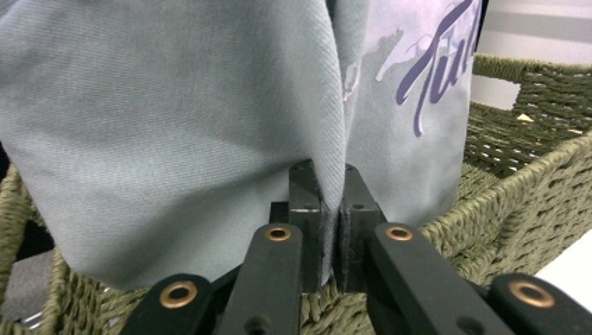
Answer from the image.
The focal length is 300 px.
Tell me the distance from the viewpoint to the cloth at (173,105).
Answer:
about 8.5 centimetres
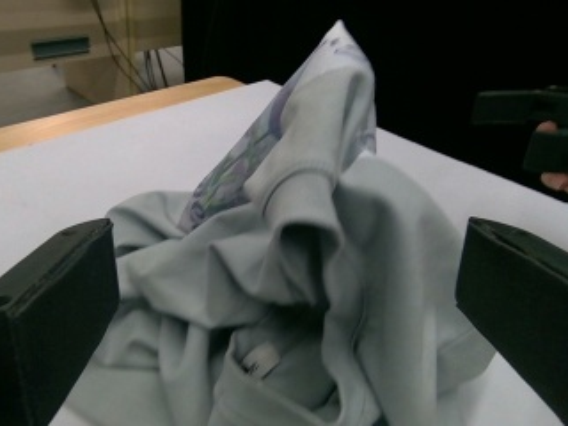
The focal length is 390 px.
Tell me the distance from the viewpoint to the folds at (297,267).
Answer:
about 15.2 centimetres
